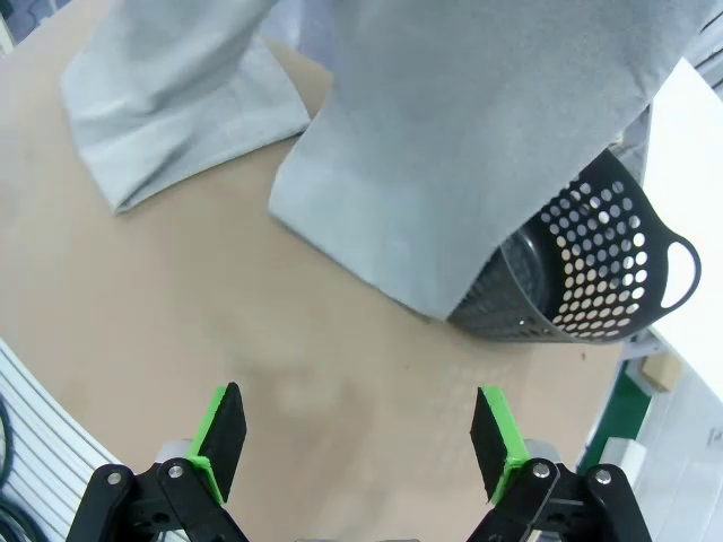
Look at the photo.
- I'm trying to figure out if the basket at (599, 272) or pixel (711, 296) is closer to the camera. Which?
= basket at (599, 272)
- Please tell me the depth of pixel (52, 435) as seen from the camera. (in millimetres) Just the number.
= 462
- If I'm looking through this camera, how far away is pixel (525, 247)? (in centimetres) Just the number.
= 53.8
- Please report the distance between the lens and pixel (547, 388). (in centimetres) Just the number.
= 50.5
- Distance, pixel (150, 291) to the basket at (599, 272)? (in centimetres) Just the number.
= 54.3
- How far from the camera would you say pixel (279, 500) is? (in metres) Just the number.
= 0.400
